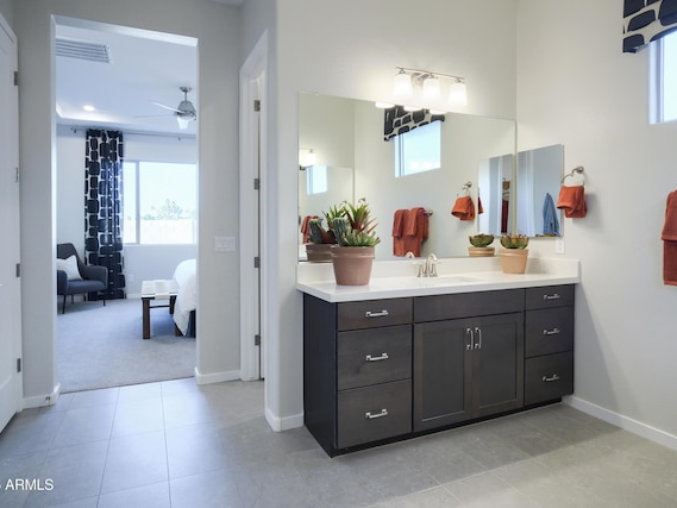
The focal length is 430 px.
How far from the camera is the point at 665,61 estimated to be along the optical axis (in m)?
2.37

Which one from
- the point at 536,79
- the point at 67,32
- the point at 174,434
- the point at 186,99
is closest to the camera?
the point at 174,434

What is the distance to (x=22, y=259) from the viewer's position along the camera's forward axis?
289cm

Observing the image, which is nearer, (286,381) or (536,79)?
(286,381)

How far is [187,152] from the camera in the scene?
310 inches

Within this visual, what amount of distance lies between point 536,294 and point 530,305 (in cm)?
9

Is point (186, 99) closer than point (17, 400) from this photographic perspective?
No

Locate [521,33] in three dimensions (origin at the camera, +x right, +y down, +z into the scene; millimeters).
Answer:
(1402, -1683, 3258)

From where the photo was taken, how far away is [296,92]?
2608mm

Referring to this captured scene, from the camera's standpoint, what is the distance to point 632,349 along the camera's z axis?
8.33ft

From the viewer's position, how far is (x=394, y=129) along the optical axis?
2.97 m

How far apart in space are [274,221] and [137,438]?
1.48 metres

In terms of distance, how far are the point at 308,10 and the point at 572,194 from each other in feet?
6.65

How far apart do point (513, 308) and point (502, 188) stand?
42.3 inches

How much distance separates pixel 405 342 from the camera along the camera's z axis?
234 cm

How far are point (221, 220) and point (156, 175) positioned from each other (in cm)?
511

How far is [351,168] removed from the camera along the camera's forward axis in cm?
288

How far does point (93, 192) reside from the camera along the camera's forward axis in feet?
23.8

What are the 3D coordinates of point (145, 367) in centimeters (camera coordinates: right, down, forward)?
(-169, 99, 383)

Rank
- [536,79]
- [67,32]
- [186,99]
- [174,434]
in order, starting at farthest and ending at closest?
[186,99]
[67,32]
[536,79]
[174,434]

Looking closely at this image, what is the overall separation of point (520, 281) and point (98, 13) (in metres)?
3.38

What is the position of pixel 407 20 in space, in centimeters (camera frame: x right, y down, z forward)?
(47, -158, 291)

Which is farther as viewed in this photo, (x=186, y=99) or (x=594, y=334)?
(x=186, y=99)
